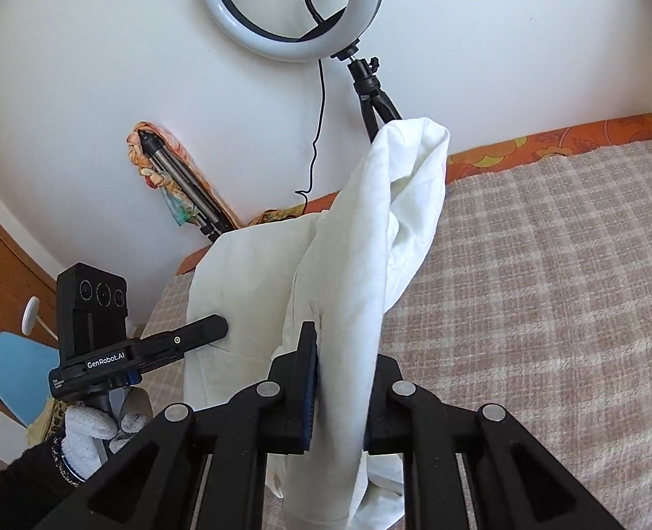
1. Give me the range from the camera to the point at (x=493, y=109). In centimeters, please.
Looks like 33.8 cm.
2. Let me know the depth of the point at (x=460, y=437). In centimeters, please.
6.1 cm, roughly.
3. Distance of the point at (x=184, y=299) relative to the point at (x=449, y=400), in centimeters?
The distance is about 58.4 cm.
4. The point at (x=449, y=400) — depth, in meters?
Somewhere near 0.209 m.
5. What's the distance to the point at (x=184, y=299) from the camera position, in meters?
About 0.614 m.
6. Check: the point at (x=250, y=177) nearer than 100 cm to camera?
yes
